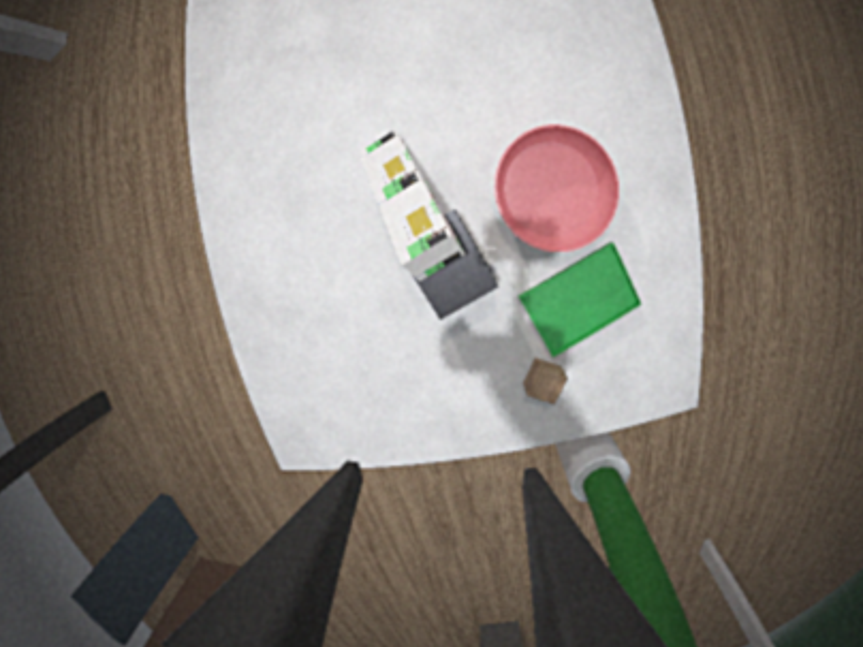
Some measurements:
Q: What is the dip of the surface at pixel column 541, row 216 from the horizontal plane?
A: 0°.
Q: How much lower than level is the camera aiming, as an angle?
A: 72°.
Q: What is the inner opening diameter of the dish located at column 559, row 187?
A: 5.1 in.
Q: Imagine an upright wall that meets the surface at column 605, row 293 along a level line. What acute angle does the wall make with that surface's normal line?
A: 0°.
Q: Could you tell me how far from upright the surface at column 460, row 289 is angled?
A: 90°.
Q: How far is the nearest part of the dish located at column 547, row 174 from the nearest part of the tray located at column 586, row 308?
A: 0.8 in.
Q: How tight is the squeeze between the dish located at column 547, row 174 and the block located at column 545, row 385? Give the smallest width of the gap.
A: 5.1 in.
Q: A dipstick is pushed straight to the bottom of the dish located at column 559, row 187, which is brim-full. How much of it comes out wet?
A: 1.3 in.
